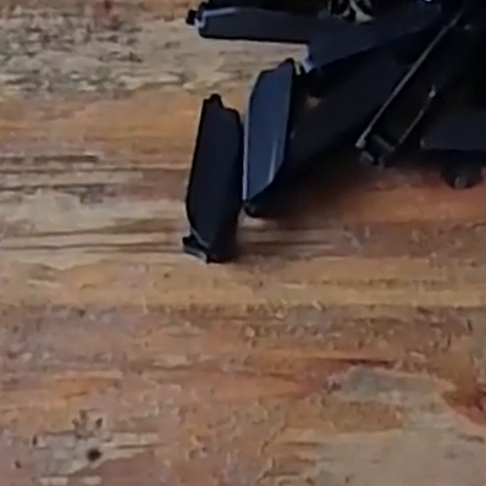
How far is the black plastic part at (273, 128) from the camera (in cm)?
37.5
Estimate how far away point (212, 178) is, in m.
0.35
